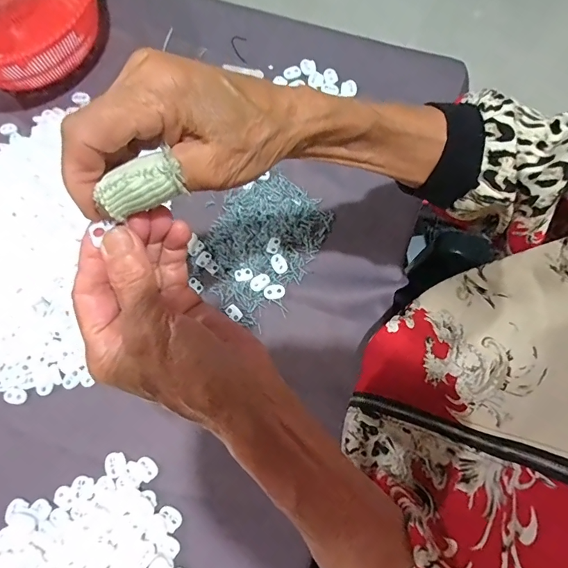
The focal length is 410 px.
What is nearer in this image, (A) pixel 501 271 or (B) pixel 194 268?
(A) pixel 501 271

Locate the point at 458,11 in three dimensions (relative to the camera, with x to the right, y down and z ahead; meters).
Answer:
(0.610, -0.952, 1.427)

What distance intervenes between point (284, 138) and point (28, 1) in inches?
21.92

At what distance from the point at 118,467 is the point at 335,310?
26.2 cm

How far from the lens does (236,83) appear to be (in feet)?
0.603

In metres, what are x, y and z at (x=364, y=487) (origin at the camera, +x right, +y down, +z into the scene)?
(0.052, 0.132, 0.265)

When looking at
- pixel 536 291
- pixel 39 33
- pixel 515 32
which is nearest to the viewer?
pixel 536 291

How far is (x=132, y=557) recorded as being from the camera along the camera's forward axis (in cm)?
36.0

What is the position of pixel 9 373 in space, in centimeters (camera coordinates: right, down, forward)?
(-27.8, 9.0, 41.3)

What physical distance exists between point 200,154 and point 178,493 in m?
0.334

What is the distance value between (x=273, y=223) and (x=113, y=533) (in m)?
0.334

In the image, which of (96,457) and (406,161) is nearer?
(406,161)

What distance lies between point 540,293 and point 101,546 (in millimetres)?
410

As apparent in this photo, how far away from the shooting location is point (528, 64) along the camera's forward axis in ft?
4.759

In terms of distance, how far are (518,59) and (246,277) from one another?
1.563 meters

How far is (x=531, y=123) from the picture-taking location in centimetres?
27.4

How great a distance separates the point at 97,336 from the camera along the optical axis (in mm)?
203

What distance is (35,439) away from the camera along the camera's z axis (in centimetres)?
40.2

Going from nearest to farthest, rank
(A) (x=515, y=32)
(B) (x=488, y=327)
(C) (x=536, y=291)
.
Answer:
1. (C) (x=536, y=291)
2. (B) (x=488, y=327)
3. (A) (x=515, y=32)

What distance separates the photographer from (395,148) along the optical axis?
25.1 cm

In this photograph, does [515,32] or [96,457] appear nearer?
[96,457]

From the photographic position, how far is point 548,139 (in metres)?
0.276

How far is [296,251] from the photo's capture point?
45.0cm
